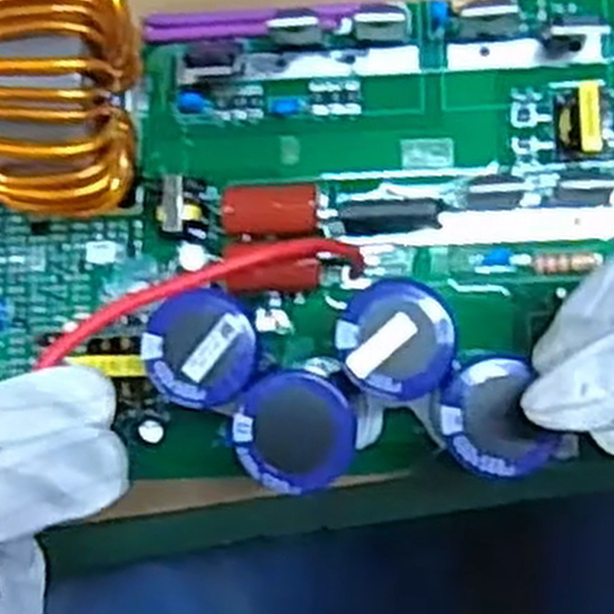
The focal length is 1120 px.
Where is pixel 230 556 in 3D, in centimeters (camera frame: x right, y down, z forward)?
(-2.7, 8.9, 40.5)

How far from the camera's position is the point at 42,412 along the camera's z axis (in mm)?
267

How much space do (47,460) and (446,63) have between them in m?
0.163

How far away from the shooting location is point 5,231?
0.333 metres

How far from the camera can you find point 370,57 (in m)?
0.328

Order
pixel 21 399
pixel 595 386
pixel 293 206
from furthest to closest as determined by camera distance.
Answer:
pixel 293 206
pixel 21 399
pixel 595 386

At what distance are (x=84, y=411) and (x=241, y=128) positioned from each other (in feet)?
0.344

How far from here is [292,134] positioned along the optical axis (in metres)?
0.329

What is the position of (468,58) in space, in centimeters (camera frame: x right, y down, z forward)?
(4.8, -7.3, 32.5)

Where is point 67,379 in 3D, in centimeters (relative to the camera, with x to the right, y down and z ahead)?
(-5.9, 1.8, 27.5)

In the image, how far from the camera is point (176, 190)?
0.312 m

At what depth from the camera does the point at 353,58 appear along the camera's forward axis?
329 millimetres

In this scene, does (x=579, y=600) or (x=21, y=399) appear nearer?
(x=21, y=399)

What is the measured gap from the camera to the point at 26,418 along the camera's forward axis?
26.6 centimetres

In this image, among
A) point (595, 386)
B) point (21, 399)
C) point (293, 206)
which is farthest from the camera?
point (293, 206)

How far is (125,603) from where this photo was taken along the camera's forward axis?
43.3 centimetres

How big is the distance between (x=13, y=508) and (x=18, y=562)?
0.031 m

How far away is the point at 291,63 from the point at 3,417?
0.443ft

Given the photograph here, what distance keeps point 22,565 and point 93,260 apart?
0.302ft

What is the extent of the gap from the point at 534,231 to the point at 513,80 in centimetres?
4.5

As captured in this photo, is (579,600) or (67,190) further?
(579,600)

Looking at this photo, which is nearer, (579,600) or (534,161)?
(534,161)

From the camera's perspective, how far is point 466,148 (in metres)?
0.324
